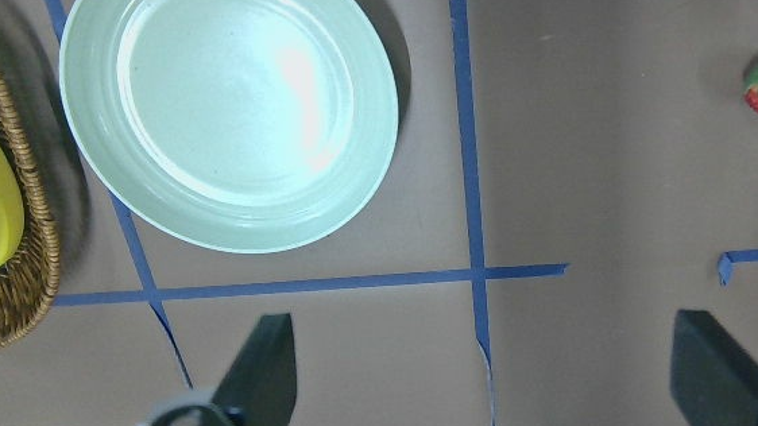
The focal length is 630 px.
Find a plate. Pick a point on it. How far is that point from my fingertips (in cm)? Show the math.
Where the fingertips would meet: pixel (482, 326), depth ~ 15.9 cm
Plate: pixel (198, 54), depth ~ 37.1 cm
Forward = object depth - fingertip depth = 37.1 - 15.9 = 21.2 cm
Right of the fingertips ~ -15.2 cm
Down from the fingertips ~ -10.9 cm
Straight-line distance = sqrt(forward**2 + right**2 + down**2) = sqrt(21.2**2 + (-15.2)**2 + (-10.9)**2) = 28.3 cm
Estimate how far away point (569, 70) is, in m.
0.376
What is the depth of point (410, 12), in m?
0.364
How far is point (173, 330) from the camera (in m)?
0.471
